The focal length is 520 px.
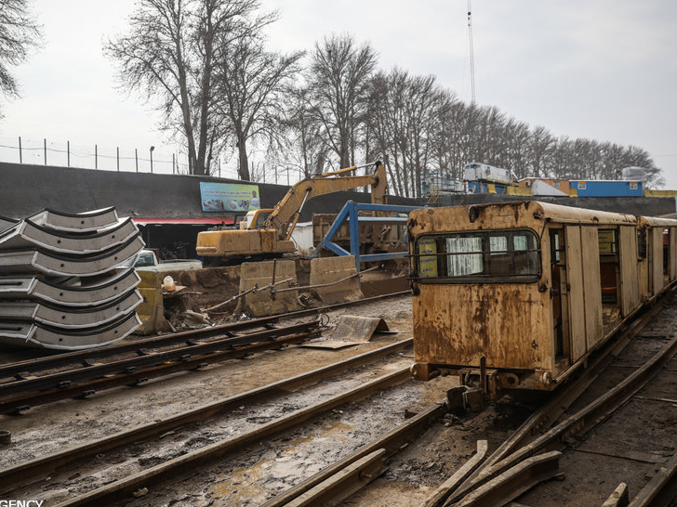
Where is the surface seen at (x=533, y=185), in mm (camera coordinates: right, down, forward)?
(22061, -7773, 59394)

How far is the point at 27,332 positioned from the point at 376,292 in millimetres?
11762

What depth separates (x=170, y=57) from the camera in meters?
32.2

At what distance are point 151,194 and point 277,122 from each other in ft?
31.6

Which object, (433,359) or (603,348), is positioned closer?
(433,359)

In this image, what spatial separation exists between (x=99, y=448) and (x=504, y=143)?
71.2m

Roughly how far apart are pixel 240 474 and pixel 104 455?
1589 mm

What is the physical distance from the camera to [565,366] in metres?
6.00

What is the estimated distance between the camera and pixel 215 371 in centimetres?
901

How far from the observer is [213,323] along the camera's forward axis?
42.9 feet

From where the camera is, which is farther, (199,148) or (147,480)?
(199,148)

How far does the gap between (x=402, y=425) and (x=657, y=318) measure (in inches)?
388

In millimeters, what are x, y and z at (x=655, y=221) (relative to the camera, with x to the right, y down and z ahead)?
(7552, -774, 12564)

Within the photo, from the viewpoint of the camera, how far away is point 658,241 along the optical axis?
1291 cm

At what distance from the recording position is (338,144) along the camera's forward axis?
44.1m

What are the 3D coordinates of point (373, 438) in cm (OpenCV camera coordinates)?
(38, 201, 577)

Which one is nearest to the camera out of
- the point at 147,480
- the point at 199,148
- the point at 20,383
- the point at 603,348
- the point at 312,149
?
the point at 147,480

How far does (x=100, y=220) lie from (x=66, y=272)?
1.33 metres

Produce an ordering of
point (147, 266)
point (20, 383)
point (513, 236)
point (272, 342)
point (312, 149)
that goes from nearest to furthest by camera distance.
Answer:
point (513, 236) < point (20, 383) < point (272, 342) < point (147, 266) < point (312, 149)

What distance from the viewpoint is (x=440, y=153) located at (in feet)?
180

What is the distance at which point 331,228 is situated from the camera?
62.2ft

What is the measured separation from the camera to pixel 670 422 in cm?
603

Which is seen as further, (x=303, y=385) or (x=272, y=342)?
(x=272, y=342)
